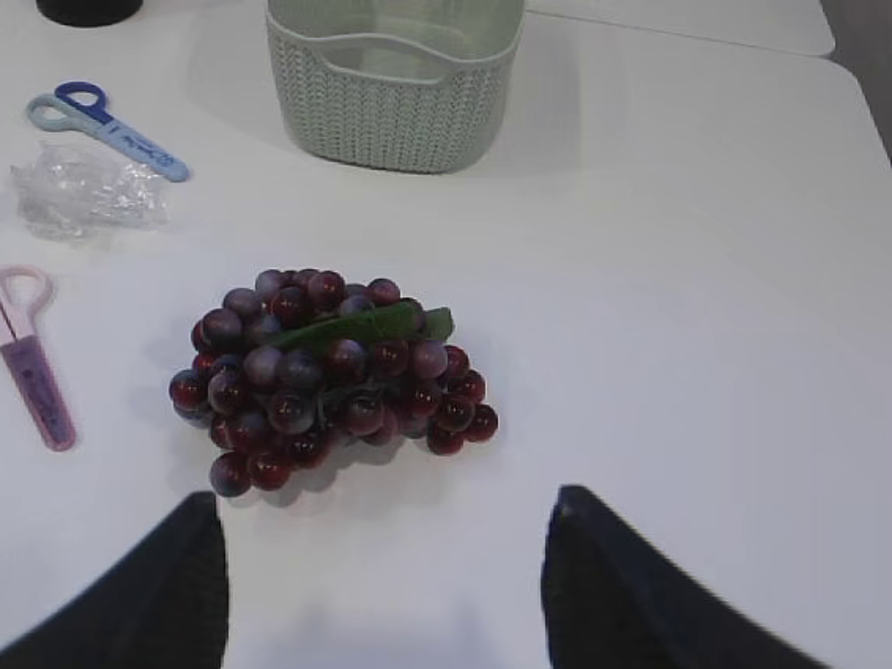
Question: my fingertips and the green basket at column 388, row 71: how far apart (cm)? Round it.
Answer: 38 centimeters, roughly.

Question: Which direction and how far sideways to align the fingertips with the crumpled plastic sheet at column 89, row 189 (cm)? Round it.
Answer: I'd say 17 centimeters to the left.

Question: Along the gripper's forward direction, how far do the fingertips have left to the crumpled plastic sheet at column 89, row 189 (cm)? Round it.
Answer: 37 centimeters along the approach axis.

